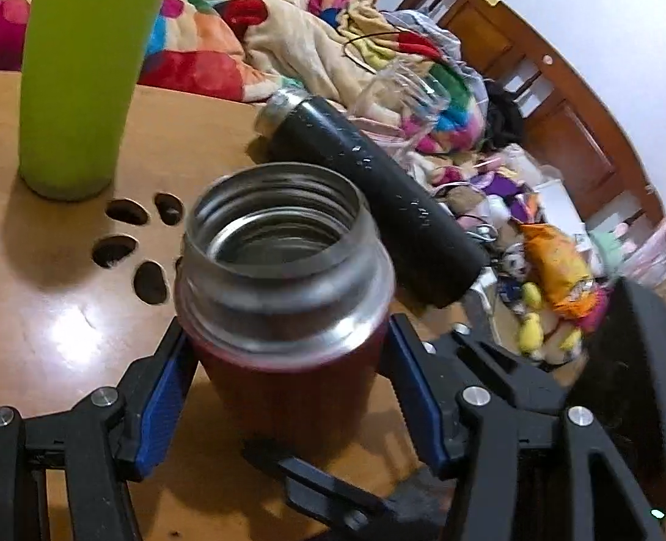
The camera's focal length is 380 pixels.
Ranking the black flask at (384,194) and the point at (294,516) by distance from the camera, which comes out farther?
the black flask at (384,194)
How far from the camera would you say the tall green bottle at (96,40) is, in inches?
4.2 inches
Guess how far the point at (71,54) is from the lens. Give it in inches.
4.2 inches
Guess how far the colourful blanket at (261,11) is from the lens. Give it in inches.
20.3 inches
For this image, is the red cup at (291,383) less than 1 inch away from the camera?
no
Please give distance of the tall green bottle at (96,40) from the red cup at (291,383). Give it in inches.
5.8 inches
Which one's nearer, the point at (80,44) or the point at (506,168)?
the point at (80,44)
